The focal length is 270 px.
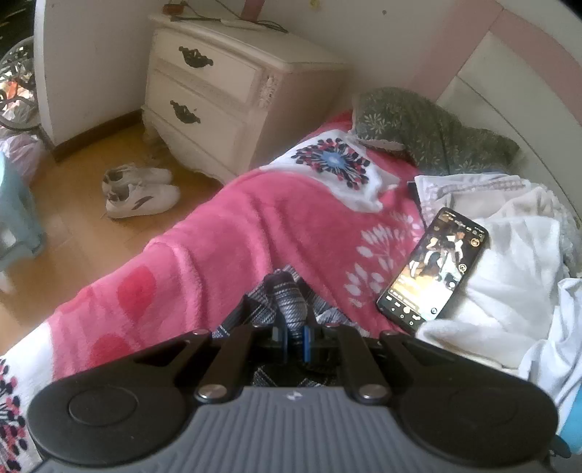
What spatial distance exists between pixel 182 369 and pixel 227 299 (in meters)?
0.173

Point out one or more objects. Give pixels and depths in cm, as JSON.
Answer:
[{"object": "cream nightstand", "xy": [218, 95], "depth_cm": 61.9}, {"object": "wooden floor", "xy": [84, 233], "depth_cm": 66.6}, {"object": "pink fleece blanket", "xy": [232, 226], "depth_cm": 28.2}, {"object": "phone", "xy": [434, 267], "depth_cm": 29.3}, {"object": "green patterned pillow", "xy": [429, 131], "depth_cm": 50.3}]

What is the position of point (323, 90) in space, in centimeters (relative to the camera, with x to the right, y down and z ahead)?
(8.6, -47.6, 71.8)

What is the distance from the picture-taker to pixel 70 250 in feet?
2.033

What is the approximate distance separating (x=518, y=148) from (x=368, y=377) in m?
0.777

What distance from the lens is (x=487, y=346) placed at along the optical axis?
224 millimetres

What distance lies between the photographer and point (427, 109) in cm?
51.5

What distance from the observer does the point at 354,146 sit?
1.496 ft

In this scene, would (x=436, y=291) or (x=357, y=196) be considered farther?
(x=357, y=196)

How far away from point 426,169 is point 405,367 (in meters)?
0.513

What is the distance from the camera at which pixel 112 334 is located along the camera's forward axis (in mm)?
180

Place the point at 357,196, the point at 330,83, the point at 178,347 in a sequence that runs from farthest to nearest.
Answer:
the point at 330,83 > the point at 357,196 > the point at 178,347

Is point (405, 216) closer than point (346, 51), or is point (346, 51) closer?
point (405, 216)

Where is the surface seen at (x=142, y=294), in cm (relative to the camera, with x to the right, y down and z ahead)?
(-13.4, 4.1, 20.9)

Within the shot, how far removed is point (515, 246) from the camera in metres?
0.273

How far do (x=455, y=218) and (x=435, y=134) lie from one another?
0.305 meters

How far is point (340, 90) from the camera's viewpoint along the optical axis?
79.5 centimetres

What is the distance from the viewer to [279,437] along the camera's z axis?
0.150 ft
